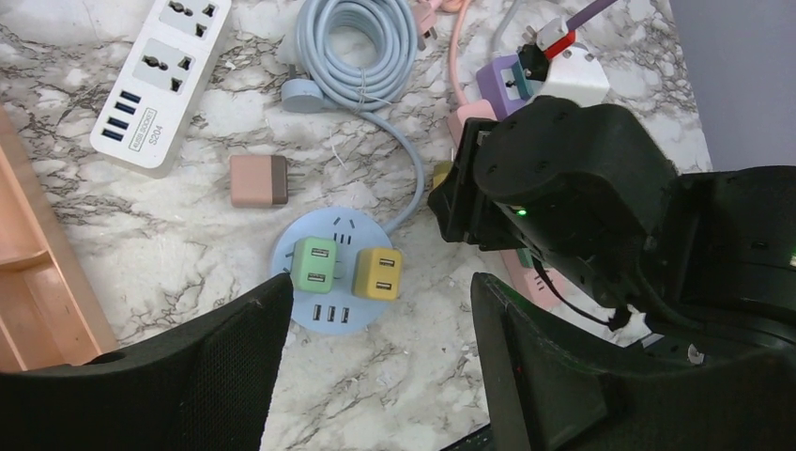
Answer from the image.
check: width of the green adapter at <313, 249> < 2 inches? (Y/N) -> Y.
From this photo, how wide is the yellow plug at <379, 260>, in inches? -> 1.5
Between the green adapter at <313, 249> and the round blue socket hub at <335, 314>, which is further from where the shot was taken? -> round blue socket hub
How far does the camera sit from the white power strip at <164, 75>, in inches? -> 12.0
